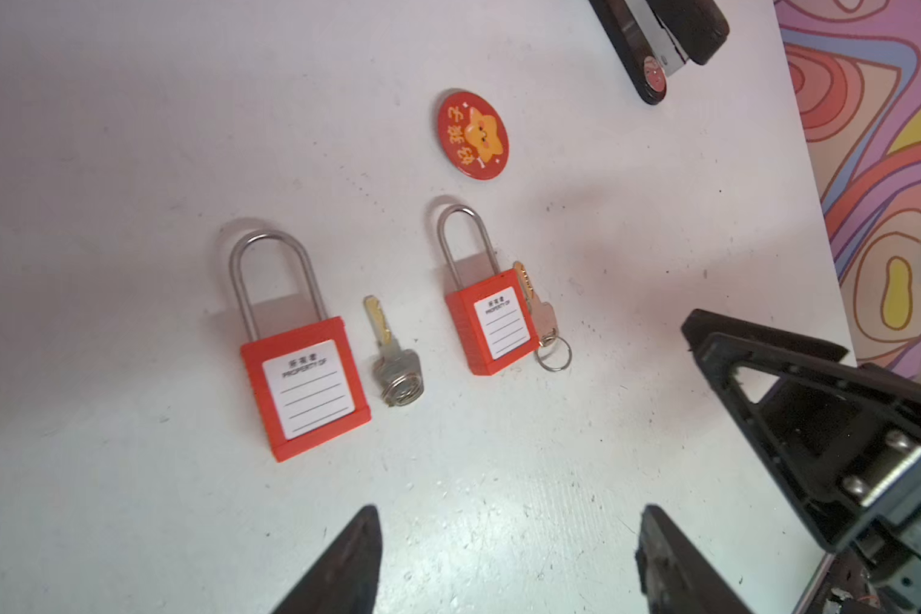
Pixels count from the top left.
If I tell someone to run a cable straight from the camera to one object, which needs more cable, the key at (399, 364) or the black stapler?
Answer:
the black stapler
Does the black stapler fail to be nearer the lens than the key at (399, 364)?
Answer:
yes
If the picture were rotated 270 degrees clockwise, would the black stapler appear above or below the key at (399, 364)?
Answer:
above
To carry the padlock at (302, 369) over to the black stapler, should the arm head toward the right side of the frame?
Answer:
yes
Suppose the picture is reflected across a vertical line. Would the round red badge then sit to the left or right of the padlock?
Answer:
left
